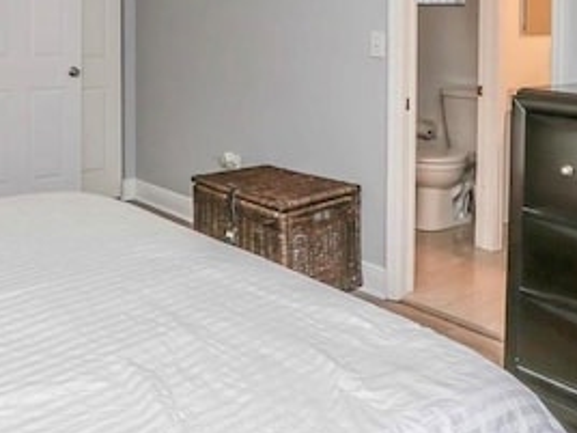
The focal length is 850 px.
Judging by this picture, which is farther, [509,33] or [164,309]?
[509,33]

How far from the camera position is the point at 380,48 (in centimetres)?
393

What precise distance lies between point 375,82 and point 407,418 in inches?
111

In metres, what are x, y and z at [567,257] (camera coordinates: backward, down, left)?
(-2.59, 0.13, -0.87)

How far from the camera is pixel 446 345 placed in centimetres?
164

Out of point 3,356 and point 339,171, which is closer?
point 3,356

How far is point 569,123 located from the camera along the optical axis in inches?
99.2

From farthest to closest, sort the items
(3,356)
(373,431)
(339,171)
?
(339,171), (3,356), (373,431)

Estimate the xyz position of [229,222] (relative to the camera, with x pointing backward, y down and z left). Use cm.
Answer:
(-417, 2, 28)

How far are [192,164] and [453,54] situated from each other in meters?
1.78

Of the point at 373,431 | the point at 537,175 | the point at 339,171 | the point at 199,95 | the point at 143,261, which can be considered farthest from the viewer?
the point at 199,95

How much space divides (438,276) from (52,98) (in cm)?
281

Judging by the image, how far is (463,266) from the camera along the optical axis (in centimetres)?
451

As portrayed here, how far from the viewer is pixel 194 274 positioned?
203 cm

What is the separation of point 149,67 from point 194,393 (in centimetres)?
462

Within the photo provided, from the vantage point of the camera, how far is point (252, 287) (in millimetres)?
1946

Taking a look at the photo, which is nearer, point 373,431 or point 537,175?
point 373,431

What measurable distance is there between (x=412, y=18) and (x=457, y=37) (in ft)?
4.48

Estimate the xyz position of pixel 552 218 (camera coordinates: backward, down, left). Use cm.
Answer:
(-263, 1, -83)

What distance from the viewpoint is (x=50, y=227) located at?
2.47 m

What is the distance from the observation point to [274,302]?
1.85m

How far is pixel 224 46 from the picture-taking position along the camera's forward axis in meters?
5.02

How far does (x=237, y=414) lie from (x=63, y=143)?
4612mm
